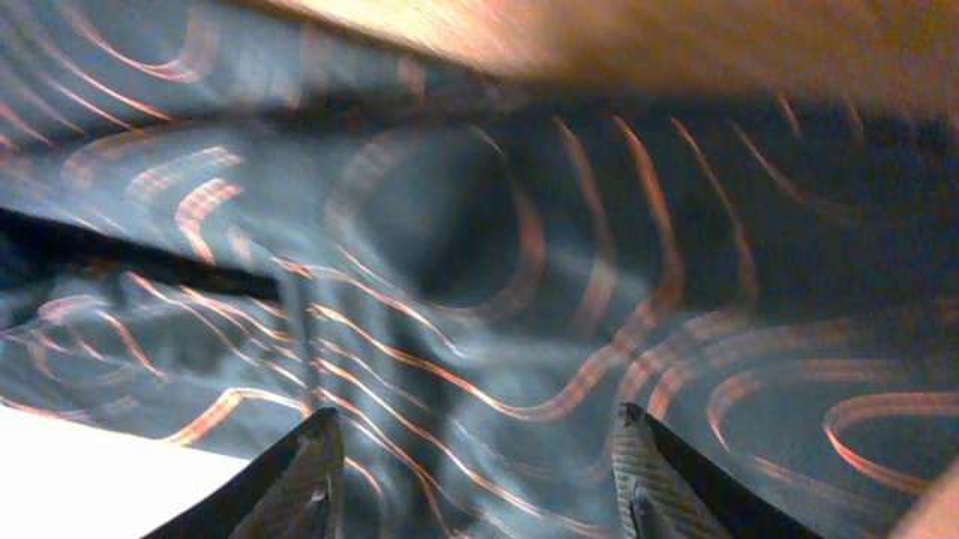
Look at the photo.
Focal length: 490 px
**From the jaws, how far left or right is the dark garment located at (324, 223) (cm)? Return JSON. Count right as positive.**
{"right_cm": -4.2}

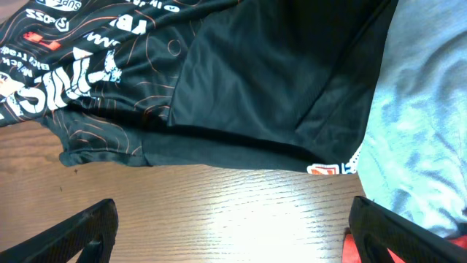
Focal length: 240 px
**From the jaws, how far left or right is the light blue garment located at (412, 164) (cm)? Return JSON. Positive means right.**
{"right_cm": 14.6}

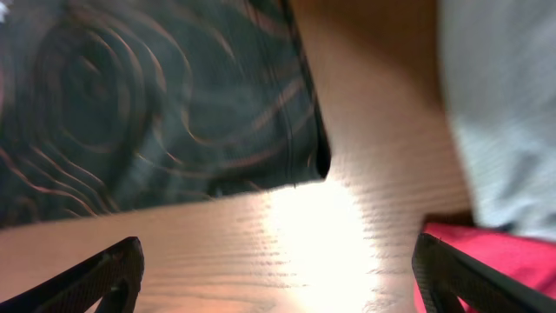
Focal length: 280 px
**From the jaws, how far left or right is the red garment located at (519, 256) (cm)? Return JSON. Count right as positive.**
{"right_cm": 12.4}

